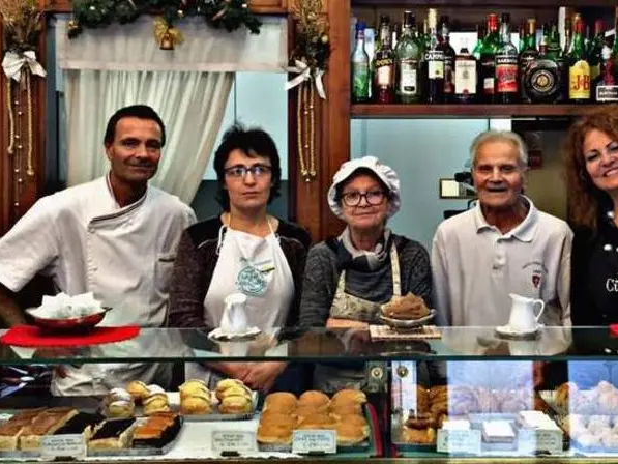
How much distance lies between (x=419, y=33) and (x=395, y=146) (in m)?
0.65

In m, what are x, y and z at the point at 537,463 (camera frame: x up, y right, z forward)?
(-0.43, 0.43, 1.57)

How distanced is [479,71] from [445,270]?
0.89 meters

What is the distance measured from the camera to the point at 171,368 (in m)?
1.87

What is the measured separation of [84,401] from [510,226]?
1.36m

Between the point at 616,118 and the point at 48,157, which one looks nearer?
the point at 616,118

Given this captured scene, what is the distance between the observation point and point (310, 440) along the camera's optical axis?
1622mm

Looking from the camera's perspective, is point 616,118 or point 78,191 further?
point 78,191

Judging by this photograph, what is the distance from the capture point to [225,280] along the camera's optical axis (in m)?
2.55

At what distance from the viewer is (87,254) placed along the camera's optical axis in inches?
111

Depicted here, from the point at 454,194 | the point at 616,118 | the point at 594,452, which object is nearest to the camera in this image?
the point at 594,452

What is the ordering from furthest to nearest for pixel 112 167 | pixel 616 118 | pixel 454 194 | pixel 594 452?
pixel 454 194 → pixel 112 167 → pixel 616 118 → pixel 594 452

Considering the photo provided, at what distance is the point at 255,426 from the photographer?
1729 mm

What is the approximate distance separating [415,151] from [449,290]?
117cm

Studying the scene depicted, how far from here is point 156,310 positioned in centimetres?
285

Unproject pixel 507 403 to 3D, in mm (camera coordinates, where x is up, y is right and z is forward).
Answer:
(-356, 413, 1755)

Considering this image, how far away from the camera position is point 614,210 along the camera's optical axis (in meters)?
2.39

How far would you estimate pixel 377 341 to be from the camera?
172 cm

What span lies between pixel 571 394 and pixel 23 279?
5.91 ft

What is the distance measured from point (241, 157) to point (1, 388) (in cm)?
94

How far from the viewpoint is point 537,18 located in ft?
10.8

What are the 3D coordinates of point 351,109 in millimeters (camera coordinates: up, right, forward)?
(440, 152, 3049)
